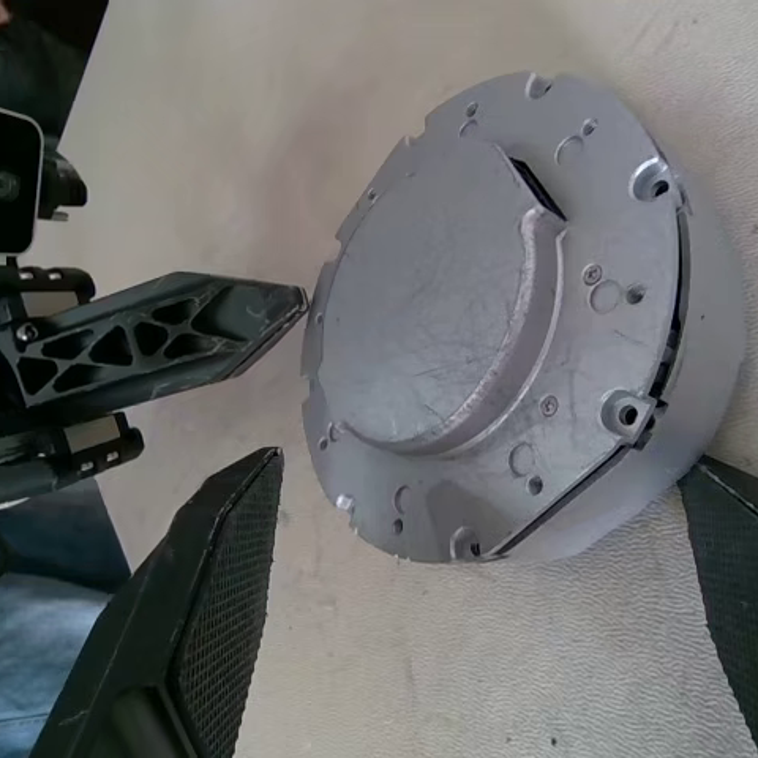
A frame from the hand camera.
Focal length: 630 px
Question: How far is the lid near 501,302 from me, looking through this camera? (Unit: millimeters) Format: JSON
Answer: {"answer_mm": 95}

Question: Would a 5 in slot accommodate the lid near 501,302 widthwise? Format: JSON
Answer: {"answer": true}

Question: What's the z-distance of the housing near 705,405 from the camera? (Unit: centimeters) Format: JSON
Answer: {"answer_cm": 9.0}

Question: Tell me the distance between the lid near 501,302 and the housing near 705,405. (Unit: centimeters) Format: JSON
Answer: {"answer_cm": 3.3}

